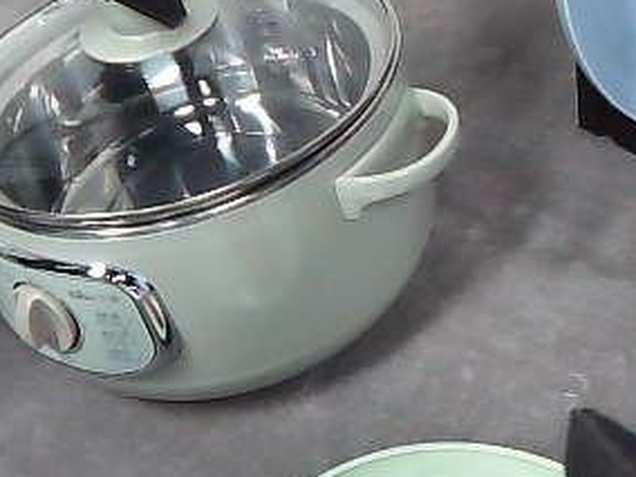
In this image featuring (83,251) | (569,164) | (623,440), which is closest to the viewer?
(623,440)

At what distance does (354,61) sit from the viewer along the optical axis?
51.7cm

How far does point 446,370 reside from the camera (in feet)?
1.690

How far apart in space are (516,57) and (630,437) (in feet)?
1.986

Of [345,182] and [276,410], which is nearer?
[345,182]

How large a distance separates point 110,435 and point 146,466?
0.031 metres

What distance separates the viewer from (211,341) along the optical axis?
46.6 centimetres

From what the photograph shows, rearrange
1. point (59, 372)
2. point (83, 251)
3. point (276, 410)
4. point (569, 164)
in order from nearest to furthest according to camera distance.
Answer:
point (83, 251) → point (276, 410) → point (59, 372) → point (569, 164)

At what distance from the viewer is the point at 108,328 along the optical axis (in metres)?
0.454

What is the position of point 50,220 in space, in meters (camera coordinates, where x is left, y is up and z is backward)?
(0.118, 0.008, -0.440)

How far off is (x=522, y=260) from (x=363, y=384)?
4.47 inches

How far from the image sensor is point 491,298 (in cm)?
54.5

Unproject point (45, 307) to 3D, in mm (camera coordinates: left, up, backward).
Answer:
(124, -32, -454)

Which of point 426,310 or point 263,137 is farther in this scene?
point 263,137

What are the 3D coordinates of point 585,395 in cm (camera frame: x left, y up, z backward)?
(-12.3, -7.2, -49.0)

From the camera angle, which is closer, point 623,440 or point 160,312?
point 623,440

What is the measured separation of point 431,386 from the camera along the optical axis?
1.673ft

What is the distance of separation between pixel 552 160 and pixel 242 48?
0.637ft

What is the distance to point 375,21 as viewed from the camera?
0.505 m

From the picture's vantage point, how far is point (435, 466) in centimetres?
45.3

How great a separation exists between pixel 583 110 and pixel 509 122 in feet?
0.152

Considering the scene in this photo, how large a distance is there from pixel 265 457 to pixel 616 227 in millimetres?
227

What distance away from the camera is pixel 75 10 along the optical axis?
1.853ft
